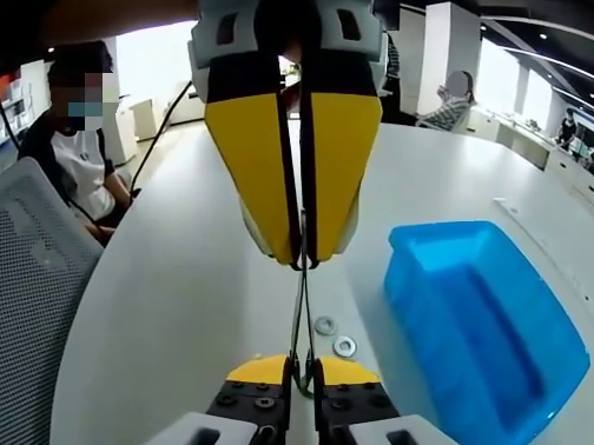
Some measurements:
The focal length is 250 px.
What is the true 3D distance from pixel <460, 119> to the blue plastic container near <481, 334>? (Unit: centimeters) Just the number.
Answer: 195.6
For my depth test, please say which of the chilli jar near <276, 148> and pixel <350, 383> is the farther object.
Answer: Not found
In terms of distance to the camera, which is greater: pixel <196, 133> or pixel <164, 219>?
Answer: pixel <196, 133>
